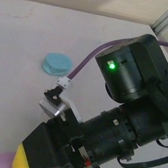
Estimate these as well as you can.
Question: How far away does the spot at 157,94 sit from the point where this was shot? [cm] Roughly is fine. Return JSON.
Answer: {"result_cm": 28}

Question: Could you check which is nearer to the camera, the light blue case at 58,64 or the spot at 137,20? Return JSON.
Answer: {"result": "light blue case at 58,64"}

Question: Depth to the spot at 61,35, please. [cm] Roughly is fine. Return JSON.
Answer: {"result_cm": 59}

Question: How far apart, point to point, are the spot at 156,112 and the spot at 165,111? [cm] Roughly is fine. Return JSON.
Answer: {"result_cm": 2}

